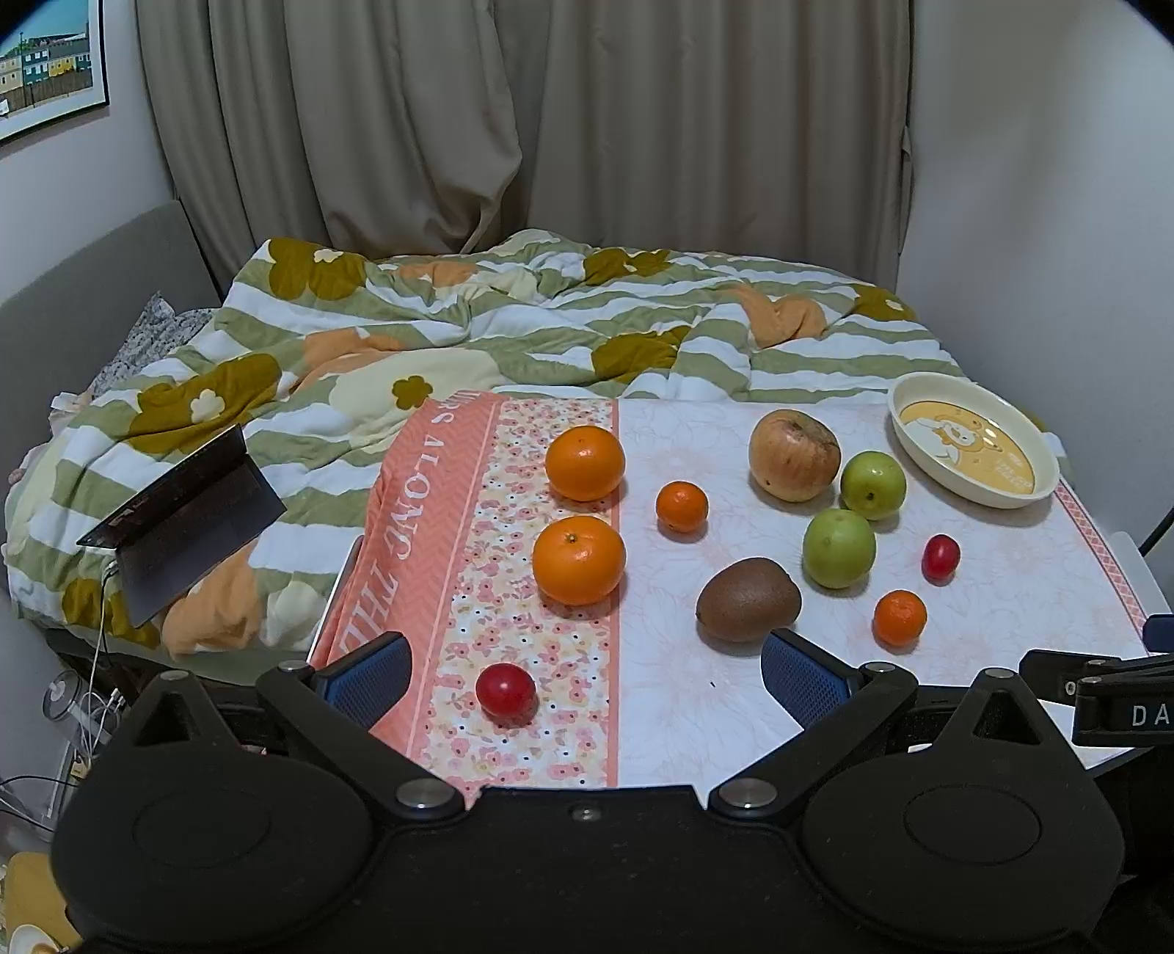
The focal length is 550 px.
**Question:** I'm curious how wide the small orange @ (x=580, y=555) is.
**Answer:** 2.2 inches

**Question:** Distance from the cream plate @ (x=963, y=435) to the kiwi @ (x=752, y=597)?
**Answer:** 14.1 inches

